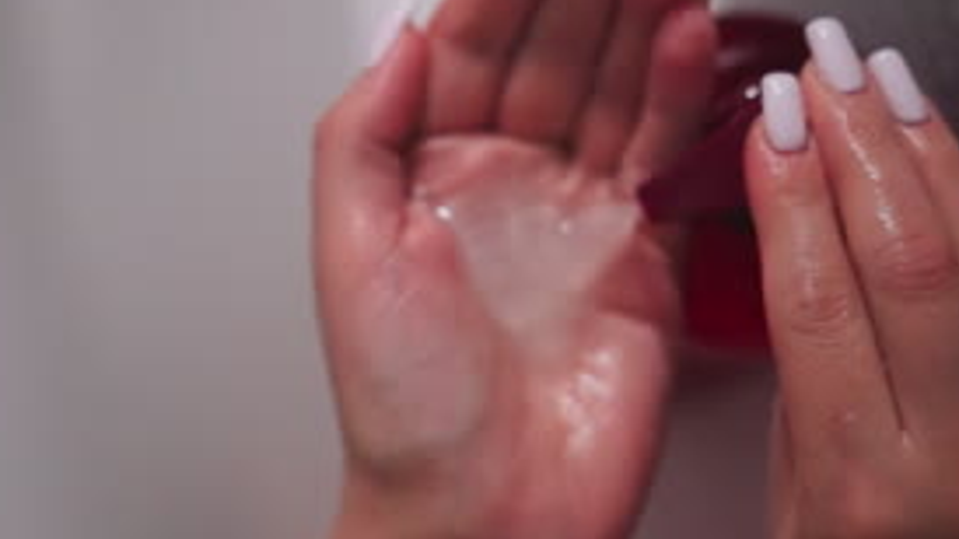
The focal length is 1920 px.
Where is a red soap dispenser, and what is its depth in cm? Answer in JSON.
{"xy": [726, 190], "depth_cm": 44.1}
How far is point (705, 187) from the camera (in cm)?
44.1
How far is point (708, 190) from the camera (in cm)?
44.1
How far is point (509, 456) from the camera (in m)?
0.446
